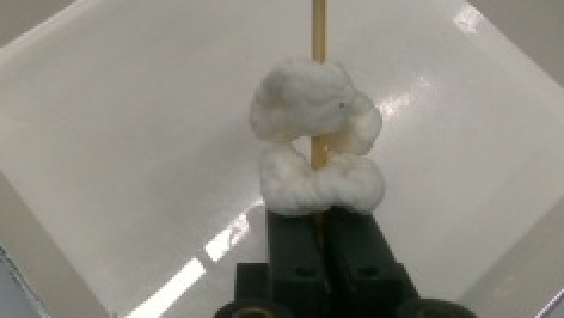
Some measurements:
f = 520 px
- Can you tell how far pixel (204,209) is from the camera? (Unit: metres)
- ~0.130 meters.
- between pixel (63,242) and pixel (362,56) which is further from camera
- Pixel (362,56).
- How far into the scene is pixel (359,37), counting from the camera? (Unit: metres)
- ~0.154 meters.
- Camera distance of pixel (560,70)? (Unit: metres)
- ~0.151 meters.
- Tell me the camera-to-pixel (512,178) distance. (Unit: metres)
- ~0.141 meters.
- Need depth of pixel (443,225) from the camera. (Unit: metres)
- ~0.134 meters.
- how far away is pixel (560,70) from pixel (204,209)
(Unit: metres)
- ~0.107 meters.
